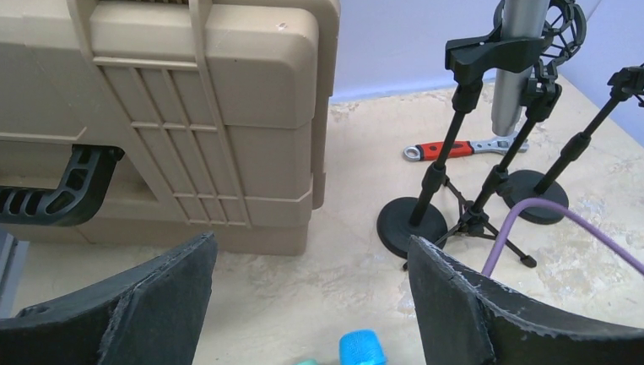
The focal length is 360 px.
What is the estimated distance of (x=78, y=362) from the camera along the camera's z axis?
0.064m

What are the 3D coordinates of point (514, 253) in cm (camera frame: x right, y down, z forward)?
(29.6, 10.9, 54.7)

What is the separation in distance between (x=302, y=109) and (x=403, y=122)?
1.802 feet

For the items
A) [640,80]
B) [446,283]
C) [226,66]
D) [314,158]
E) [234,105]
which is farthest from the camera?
[640,80]

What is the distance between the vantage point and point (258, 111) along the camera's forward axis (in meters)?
0.207

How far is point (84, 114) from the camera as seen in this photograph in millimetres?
215

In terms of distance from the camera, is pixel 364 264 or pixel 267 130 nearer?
pixel 267 130

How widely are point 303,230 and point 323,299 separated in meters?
0.103

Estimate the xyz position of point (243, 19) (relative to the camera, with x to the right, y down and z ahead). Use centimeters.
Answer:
(-3.8, -7.9, 17.7)

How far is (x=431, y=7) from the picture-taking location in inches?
26.65

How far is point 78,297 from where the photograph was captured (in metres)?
0.082

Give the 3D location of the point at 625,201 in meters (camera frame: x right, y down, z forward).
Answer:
(0.536, 0.034, 0.618)

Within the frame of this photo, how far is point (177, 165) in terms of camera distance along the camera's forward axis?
10.00 inches

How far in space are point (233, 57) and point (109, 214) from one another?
23.0cm

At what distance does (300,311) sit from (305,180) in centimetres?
26.2

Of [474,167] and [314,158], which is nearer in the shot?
[314,158]

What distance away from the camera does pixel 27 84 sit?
0.198 metres

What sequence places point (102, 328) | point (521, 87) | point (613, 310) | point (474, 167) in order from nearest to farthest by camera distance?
point (102, 328), point (521, 87), point (613, 310), point (474, 167)

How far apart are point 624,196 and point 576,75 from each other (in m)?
0.372

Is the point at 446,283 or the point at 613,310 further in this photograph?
the point at 613,310

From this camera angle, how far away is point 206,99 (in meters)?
0.199

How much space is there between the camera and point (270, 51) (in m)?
0.175

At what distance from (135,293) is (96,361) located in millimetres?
17
